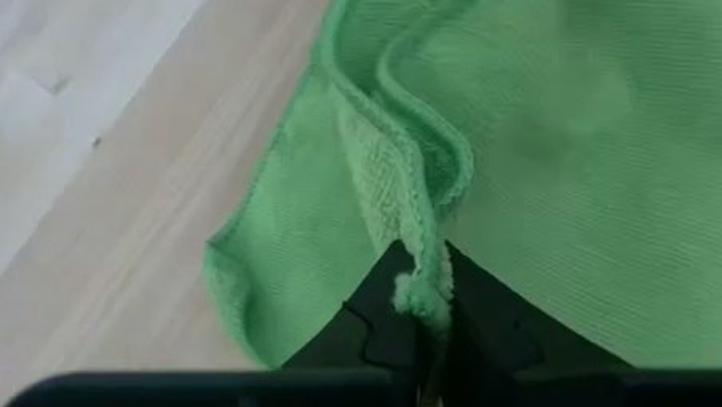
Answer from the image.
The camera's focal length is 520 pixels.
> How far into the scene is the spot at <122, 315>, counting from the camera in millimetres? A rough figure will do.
219 millimetres.
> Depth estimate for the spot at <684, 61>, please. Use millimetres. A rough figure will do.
160 millimetres.
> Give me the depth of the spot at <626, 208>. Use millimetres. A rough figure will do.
160 millimetres.
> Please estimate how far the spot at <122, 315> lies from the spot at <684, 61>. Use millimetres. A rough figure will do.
230 millimetres.
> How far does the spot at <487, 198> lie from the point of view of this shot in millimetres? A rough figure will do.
163 millimetres.
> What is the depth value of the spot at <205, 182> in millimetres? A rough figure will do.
226 millimetres.
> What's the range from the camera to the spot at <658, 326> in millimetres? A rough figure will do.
150 millimetres.
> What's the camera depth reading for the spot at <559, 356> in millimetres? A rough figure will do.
61 millimetres.
